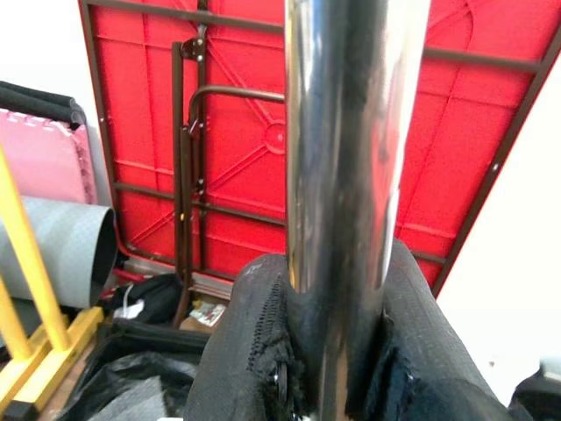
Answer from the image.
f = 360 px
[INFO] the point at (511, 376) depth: 74.7 cm.
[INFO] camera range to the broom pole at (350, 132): 5.4 cm.
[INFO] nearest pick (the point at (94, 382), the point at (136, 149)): The point at (94, 382).
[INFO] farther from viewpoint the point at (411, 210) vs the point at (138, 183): The point at (138, 183).
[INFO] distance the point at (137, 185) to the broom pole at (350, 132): 94.0 cm.
